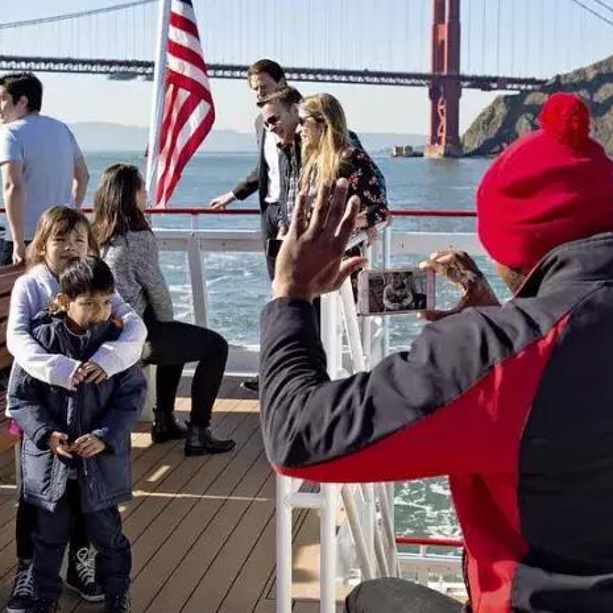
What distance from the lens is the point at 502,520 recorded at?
1157mm

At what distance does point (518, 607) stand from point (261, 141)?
3.52 metres

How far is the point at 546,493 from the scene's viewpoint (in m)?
1.10

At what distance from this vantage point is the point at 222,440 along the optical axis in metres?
4.24

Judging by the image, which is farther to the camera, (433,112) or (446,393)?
(433,112)

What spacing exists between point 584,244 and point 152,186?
16.2 feet

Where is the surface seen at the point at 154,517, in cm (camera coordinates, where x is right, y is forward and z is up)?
(-44, 352, -62)

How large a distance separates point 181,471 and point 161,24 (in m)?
3.05

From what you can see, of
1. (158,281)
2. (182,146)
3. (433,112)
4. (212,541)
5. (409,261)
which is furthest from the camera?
(433,112)

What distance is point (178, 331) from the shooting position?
415cm

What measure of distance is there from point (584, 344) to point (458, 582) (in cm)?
426

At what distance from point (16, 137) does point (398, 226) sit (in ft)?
47.3

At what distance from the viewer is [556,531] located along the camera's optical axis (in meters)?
1.11

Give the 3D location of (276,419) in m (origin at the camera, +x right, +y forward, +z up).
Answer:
(-0.03, 1.20, -0.11)

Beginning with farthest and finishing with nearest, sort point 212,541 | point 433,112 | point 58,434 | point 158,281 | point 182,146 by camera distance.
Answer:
1. point 433,112
2. point 182,146
3. point 158,281
4. point 212,541
5. point 58,434

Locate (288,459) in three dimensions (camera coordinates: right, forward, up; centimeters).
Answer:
(-2, 118, -15)

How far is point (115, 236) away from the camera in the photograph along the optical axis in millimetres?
3982

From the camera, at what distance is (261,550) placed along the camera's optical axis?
127 inches

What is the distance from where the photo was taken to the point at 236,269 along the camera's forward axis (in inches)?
428

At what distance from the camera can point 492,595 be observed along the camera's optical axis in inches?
46.3

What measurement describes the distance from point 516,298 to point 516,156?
0.47 ft

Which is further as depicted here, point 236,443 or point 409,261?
point 409,261

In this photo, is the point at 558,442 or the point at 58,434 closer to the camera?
the point at 558,442
